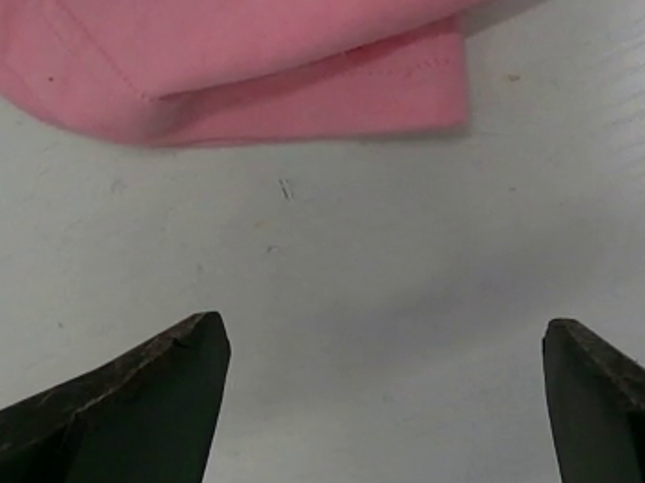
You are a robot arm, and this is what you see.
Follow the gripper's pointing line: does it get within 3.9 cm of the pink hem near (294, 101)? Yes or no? yes
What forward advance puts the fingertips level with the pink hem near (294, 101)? 5.8 cm
